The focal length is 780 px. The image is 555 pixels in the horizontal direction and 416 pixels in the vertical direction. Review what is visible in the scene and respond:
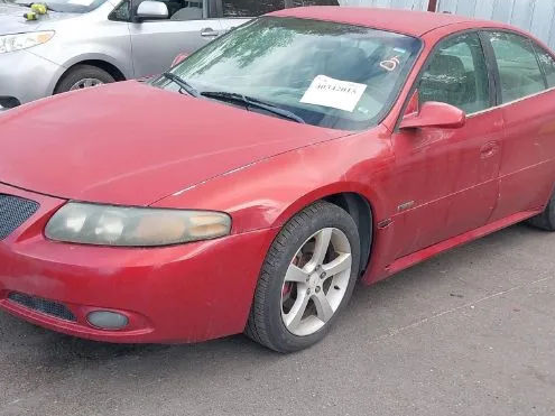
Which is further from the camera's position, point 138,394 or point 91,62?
point 91,62

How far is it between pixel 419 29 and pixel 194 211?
2.05 meters

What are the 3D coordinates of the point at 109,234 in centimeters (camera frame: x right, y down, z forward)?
(-67, 11, 313)

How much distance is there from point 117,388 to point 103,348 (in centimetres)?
36

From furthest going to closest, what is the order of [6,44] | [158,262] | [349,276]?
1. [6,44]
2. [349,276]
3. [158,262]

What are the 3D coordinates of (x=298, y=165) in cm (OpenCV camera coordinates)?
(10, -20, 357)

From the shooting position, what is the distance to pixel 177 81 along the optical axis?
4601mm

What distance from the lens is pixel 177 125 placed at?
3815 millimetres

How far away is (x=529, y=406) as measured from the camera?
137 inches

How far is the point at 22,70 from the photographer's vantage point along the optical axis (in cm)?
667

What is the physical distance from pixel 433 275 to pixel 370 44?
4.97 ft

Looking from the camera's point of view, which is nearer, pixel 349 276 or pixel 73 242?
pixel 73 242

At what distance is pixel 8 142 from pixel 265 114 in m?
1.25

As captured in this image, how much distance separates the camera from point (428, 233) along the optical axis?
4.39 m

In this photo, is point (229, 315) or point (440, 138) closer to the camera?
point (229, 315)

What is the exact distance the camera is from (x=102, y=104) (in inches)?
163

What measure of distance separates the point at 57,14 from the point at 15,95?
3.35 feet

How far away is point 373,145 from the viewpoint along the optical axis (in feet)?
12.8

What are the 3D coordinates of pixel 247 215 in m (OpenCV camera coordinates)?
(-0.13, 0.03, 3.30)

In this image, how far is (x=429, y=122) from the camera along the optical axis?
401 centimetres

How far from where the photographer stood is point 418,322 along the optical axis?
4.22m

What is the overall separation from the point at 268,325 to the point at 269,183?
650mm

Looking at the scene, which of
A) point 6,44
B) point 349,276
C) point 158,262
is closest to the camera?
point 158,262
